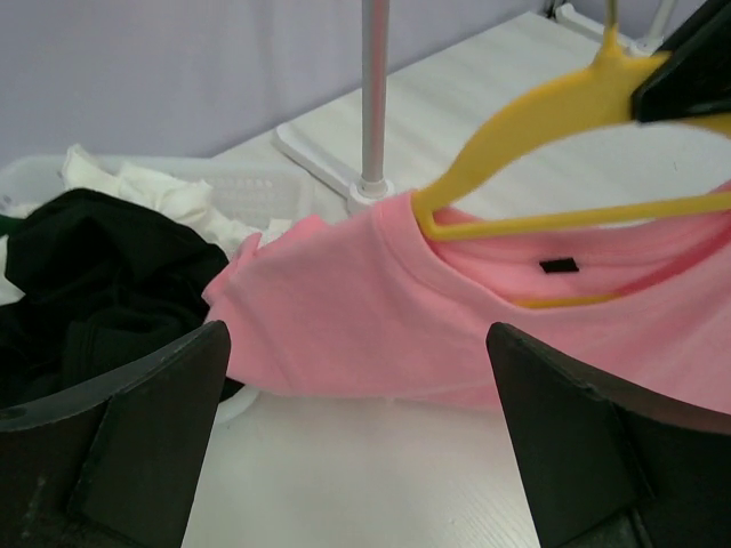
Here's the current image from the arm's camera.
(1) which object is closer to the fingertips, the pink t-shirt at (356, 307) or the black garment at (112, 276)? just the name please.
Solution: the pink t-shirt
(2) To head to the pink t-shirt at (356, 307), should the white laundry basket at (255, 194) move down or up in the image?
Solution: down
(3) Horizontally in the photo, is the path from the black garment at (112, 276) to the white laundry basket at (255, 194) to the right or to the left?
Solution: right
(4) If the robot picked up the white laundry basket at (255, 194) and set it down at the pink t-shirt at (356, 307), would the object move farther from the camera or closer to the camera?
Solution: closer
